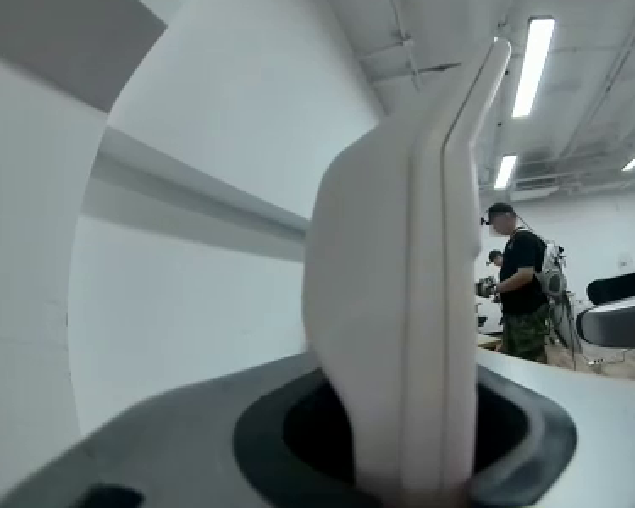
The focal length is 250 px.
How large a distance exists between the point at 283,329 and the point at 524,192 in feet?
16.855

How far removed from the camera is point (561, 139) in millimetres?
2640

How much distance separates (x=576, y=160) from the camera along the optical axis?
2.972 metres

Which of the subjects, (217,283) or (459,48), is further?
(459,48)

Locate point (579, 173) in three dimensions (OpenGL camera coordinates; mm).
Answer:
(4828, 1400, -2979)

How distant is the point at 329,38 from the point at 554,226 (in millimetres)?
5318

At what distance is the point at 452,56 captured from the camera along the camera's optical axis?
5.672ft

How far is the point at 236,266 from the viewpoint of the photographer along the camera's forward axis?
952mm

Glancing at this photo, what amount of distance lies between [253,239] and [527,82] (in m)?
2.581

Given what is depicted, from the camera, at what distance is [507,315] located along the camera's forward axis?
1.588 m

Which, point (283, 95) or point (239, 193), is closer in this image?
point (239, 193)

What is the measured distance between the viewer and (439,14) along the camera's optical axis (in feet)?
4.450

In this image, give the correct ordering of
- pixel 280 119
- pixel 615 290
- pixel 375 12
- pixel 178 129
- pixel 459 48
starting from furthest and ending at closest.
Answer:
1. pixel 459 48
2. pixel 375 12
3. pixel 280 119
4. pixel 178 129
5. pixel 615 290

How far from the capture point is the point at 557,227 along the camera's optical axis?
11.902 feet

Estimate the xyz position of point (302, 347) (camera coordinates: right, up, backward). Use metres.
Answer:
(-0.082, -0.443, -1.231)

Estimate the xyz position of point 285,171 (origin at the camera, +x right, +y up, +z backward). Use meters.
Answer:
(-0.131, 0.310, -0.970)

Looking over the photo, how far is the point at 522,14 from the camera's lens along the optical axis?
112.2 centimetres

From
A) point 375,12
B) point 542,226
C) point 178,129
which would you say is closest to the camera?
point 178,129

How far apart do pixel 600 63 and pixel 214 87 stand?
12.341 feet

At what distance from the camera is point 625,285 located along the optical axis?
11.7 cm

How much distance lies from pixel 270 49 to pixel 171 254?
0.849 meters

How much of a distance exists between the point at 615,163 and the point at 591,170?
0.621 meters

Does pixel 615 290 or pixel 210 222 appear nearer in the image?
pixel 615 290
